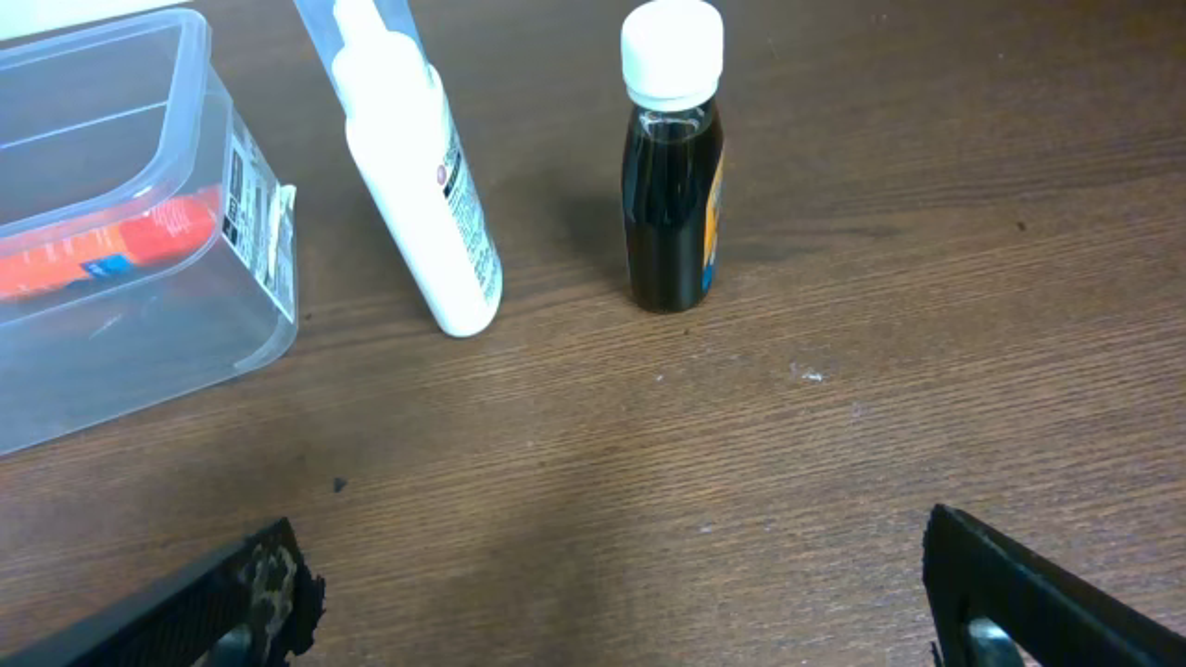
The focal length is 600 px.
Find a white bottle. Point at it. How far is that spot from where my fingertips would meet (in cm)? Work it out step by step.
Where the fingertips would meet: pixel (586, 552), depth ≈ 9.5 cm
White bottle: pixel (401, 132), depth ≈ 18.3 cm
Forward = object depth − fingertip depth = 18.3 − 9.5 = 8.8 cm
Right of the fingertips ≈ -5.7 cm
Down from the fingertips ≈ -9.5 cm
Total distance = √(forward² + right² + down²) = √(8.8² + (-5.7)² + (-9.5)²) = 14.1 cm
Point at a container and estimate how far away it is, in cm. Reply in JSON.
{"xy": [151, 271], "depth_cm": 20.1}
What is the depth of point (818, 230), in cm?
26.8
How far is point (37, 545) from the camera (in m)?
0.223
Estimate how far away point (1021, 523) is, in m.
0.186
